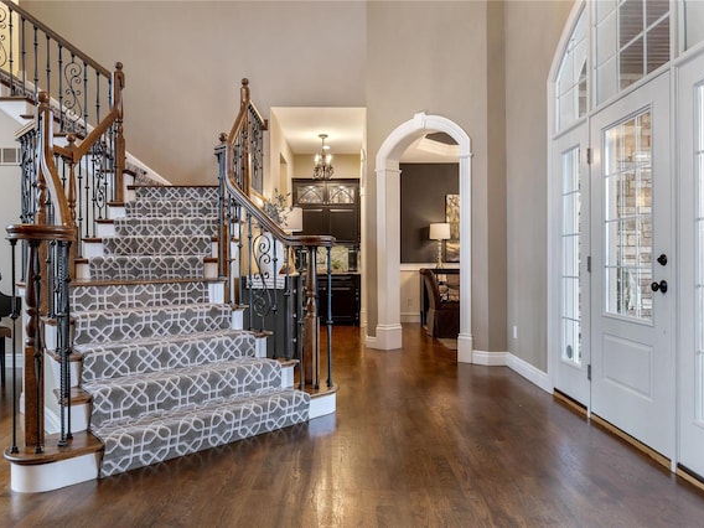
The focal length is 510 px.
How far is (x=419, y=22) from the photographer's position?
240 inches

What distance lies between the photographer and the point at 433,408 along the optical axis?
152 inches

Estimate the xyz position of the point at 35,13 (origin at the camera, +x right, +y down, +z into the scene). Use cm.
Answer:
(-437, -347, 704)

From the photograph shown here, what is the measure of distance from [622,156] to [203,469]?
123 inches

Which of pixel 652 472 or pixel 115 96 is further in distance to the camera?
pixel 115 96

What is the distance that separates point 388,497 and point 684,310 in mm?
1786

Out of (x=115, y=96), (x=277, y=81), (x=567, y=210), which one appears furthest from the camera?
(x=277, y=81)

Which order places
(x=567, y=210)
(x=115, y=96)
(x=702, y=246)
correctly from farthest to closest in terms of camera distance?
(x=115, y=96)
(x=567, y=210)
(x=702, y=246)

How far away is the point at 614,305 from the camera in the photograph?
11.0ft

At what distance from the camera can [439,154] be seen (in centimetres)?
914

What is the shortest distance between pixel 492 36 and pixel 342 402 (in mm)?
4173

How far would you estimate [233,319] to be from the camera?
155 inches

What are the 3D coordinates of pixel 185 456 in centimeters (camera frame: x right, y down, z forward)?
(-93, 108, 286)

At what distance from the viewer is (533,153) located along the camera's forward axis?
4793mm

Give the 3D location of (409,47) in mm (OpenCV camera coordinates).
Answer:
(697, -2617, 6173)

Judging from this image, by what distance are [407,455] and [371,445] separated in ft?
0.84

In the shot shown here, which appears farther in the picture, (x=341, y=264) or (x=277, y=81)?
(x=341, y=264)

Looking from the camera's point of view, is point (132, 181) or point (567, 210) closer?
point (567, 210)

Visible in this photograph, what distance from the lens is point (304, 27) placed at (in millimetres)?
7283

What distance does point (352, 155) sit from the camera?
1032 centimetres

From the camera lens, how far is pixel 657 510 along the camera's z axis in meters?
2.25

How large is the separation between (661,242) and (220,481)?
267 cm

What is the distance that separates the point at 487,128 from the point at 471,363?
8.42ft
